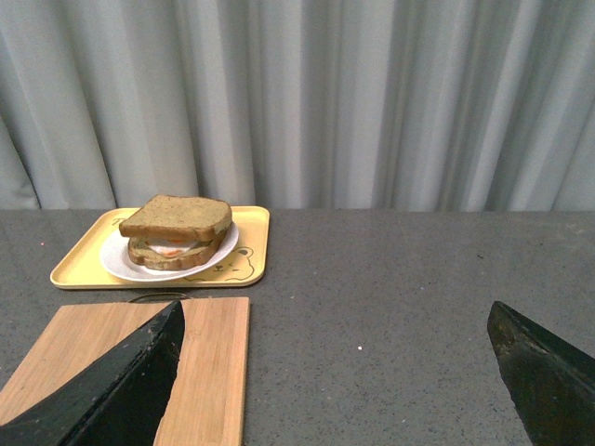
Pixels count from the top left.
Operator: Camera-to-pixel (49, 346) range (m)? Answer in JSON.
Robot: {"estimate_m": 0.418}
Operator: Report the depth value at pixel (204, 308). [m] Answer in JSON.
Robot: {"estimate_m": 0.467}
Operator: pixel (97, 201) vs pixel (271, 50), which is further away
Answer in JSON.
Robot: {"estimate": "pixel (97, 201)"}
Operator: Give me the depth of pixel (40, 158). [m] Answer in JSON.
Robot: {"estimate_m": 0.682}
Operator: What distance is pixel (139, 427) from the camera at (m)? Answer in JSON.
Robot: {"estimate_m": 0.078}
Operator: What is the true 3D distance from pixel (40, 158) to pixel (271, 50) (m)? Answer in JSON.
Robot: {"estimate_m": 0.471}
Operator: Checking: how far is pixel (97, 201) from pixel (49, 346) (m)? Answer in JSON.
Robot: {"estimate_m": 0.381}
